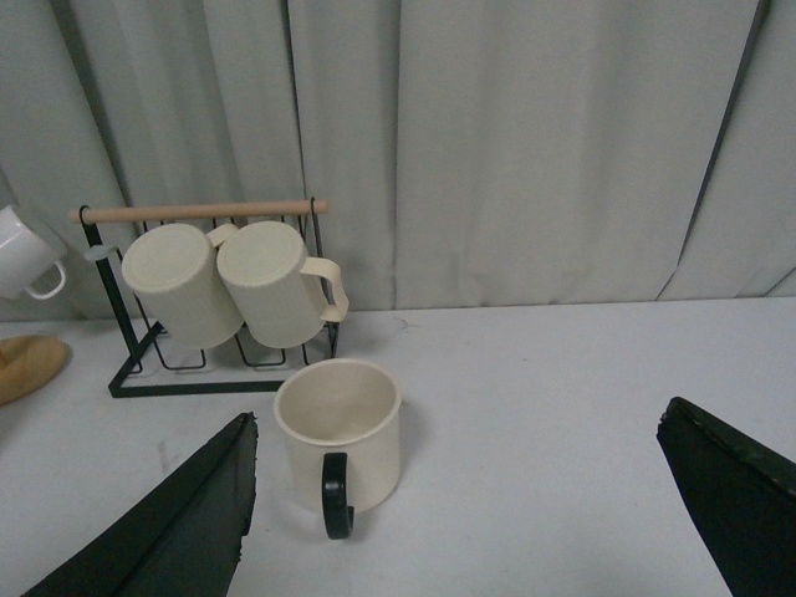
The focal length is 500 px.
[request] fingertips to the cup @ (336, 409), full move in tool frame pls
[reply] left 6.4 cm, down 23.2 cm, forward 25.8 cm
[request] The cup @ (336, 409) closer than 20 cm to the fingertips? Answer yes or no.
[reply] no
